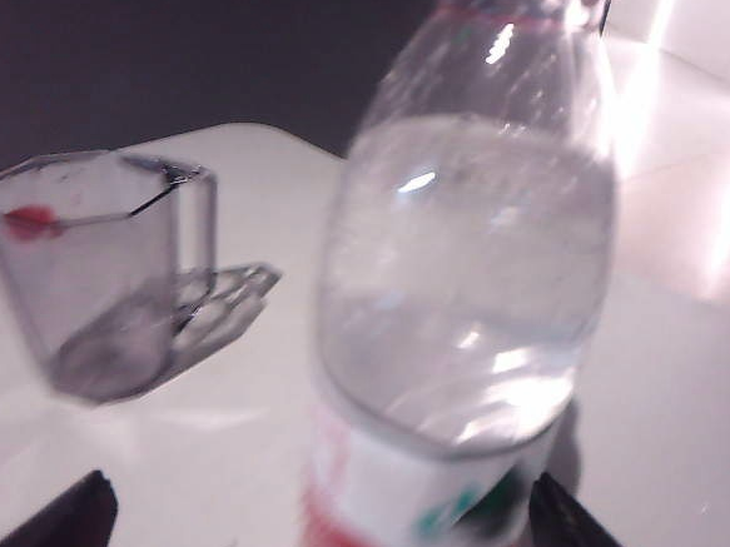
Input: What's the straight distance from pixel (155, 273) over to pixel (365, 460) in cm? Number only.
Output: 18.1
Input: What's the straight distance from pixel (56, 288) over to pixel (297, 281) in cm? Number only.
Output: 17.0
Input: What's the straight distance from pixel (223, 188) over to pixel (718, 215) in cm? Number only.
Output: 247.7
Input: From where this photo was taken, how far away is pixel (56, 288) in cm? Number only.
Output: 24.3
